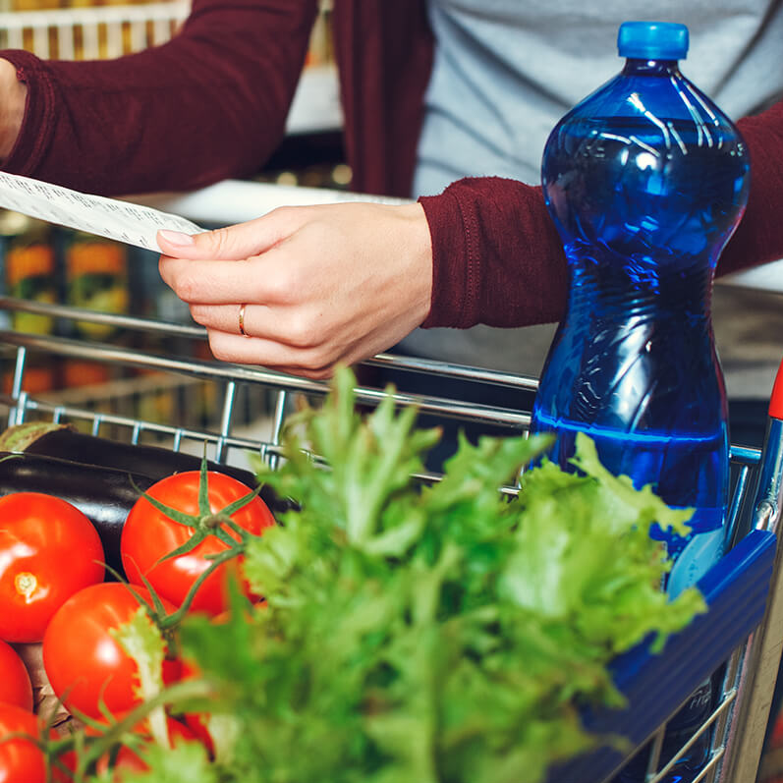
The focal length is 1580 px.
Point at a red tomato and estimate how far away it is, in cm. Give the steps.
Pixel: (175, 534)
Edges: (139, 584), (239, 480)
Size in the image = √((239 - 139)² + (584 - 480)²) = 144 px
Actual size ≈ 6.2 cm
Distance = focal length × actual size / size in the image = 1580 × 6.2 / 144 = 68.0 cm
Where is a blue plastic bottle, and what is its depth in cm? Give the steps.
Pixel: (646, 299)
Edges: (634, 22), (671, 776)
Size in the image = √((671 - 634)² + (776 - 22)²) = 755 px
Actual size ≈ 32.4 cm
Distance = focal length × actual size / size in the image = 1580 × 32.4 / 755 = 67.8 cm
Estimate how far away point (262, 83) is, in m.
0.97
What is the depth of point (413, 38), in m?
1.03
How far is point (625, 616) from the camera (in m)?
0.53
